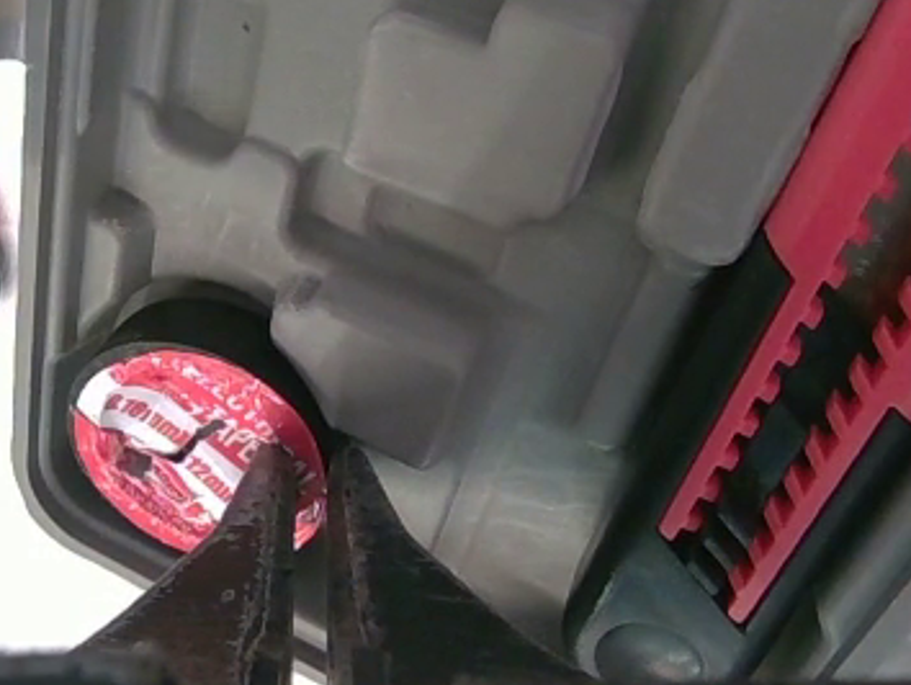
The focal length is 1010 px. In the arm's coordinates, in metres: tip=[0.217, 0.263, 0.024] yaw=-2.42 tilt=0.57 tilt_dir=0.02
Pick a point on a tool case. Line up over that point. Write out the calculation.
Tool case: pixel (639, 106)
Spot straight below the gripper: (312, 465)
Gap right in the image ≈ 0.037 m
Gap up in the image ≈ 0.059 m
Image right, in the arm's axes = (cos(yaw), sin(yaw)) = (cos(-2.42), sin(-2.42)) = (-0.751, -0.661)
Image up, in the arm's axes = (-sin(yaw), cos(yaw)) = (0.661, -0.751)
Move = gap right * image right + gap up * image up = 0.037 * (-0.751, -0.661) + 0.059 * (0.661, -0.751) = (0.011, -0.069) m
New position = tip + move = (0.217, 0.263) + (0.011, -0.069) = (0.228, 0.194) m
Length of the move = sqrt(0.011^2 + (-0.069)^2) = 0.070 m
Lined up before moving (within 0.02 m)? 0.070 >= 0.02, so no
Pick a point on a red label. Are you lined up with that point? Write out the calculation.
Red label: pixel (171, 423)
Spot straight below the gripper: (312, 465)
Gap right in the image ≈ -0.020 m
Gap up in the image ≈ 0.006 m
Image right, in the arm's axes = (cos(yaw), sin(yaw)) = (cos(-2.42), sin(-2.42)) = (-0.751, -0.661)
Image up, in the arm's axes = (-sin(yaw), cos(yaw)) = (0.661, -0.751)
Move = gap right * image right + gap up * image up = -0.020 * (-0.751, -0.661) + 0.006 * (0.661, -0.751) = (0.019, 0.009) m
New position = tip + move = (0.217, 0.263) + (0.019, 0.009) = (0.236, 0.272) m
Length of the move = sqrt(0.019^2 + 0.009^2) = 0.021 m
Lined up (within 0.02 m)? 0.021 >= 0.02, so no
